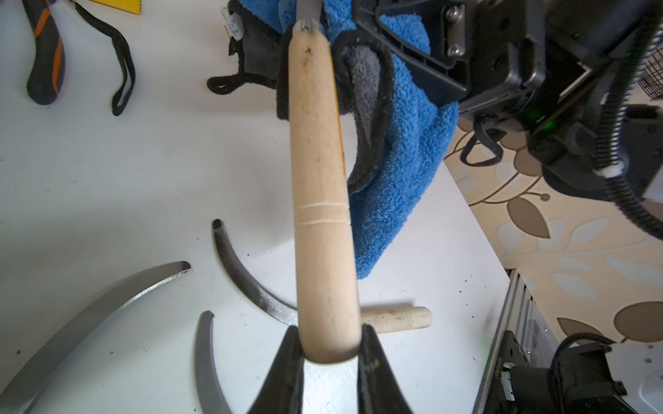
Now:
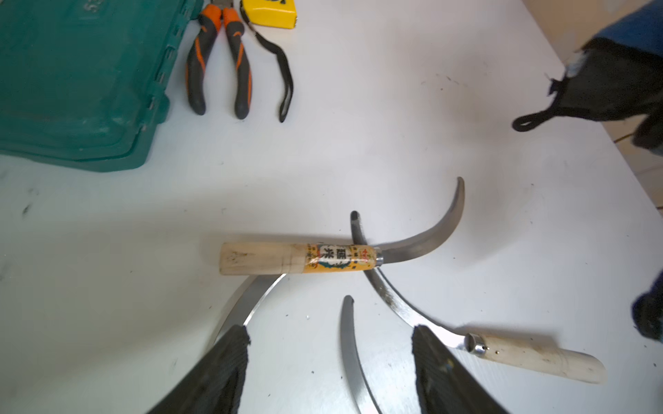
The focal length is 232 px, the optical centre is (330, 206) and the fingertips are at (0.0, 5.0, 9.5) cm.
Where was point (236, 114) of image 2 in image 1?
[31, 96]
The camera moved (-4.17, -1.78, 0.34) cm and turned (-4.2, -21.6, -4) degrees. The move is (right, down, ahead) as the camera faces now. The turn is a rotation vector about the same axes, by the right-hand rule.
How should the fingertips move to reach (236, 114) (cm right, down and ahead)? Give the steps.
Same point in image 1: (31, 96)
Lens distortion: small
Corrected for the turn = (31, 96) rotated by (4.2, 21.6, 4) degrees = (193, 97)
Shift in x = 193 − 236 = -43 px
Pixels from centre = 193 − 330 = -137 px
Depth = (focal length × move right − pixels from centre × move ahead) / shift = (232 × (-4.17) − (-137) × 0.34) / (-43) = (-967.44 − (-46.58)) / (-43) = -920.86 / (-43) = 21.4 cm
Right of the camera ≈ -8.7 cm
Down from the camera ≈ -8.0 cm
From the fingertips = (right, down, depth) − fingertips = (-8.7, -8.0, 21.4) − (0.0, 5.0, 9.5) = (-8.7, -13.0, 11.9) cm
Between the fingers? no
